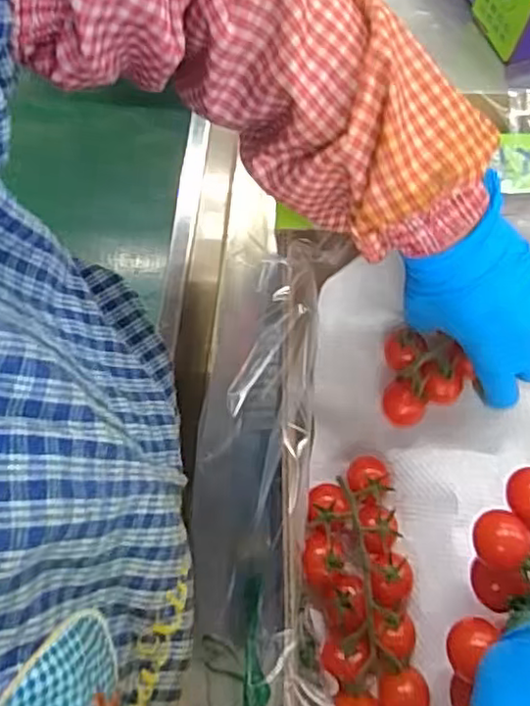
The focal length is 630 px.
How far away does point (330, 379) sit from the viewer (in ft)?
1.40

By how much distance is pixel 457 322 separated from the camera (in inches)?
13.83

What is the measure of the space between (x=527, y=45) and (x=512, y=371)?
444 mm

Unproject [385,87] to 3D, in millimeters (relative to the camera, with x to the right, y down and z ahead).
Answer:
(54, -118, 255)

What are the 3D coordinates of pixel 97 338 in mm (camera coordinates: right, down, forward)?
(-74, -12, 302)

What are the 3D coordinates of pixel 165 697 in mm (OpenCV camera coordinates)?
(-40, 140, 332)

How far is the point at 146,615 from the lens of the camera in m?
0.30

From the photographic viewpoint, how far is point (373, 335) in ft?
1.39

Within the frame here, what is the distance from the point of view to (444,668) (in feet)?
1.27

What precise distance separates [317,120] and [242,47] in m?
0.05

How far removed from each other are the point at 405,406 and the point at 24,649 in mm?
234

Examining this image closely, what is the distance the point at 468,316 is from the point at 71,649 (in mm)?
227

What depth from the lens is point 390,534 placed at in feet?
1.26

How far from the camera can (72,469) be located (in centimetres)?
21.9

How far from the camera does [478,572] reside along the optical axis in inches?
13.94

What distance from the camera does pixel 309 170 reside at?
28.1 cm

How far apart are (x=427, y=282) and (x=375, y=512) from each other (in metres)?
0.14

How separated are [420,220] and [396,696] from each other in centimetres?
23.5
